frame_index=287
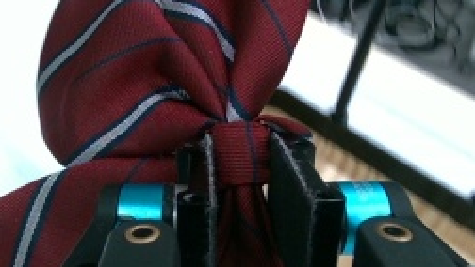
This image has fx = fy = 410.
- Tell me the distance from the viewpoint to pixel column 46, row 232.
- Approximately 10.4 cm
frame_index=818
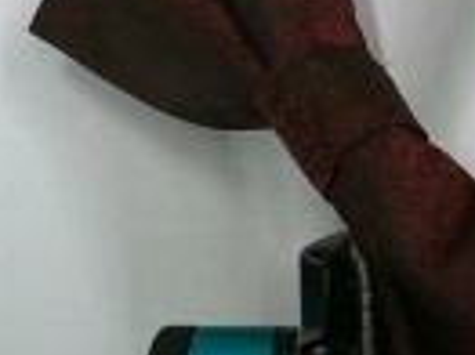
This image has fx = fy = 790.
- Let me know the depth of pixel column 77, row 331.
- Approximately 12.8 cm
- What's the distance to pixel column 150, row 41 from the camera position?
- Approximately 12.1 cm
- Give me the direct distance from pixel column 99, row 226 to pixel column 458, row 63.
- Approximately 6.8 cm
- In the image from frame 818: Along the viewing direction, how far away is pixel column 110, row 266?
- Approximately 13.2 cm
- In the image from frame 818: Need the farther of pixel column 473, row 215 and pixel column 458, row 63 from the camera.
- Pixel column 458, row 63
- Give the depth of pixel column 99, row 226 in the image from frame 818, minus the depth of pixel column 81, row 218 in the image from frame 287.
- 3.1 cm
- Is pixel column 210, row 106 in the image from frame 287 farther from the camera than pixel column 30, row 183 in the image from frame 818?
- No
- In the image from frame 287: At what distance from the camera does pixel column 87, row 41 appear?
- Approximately 11.3 cm
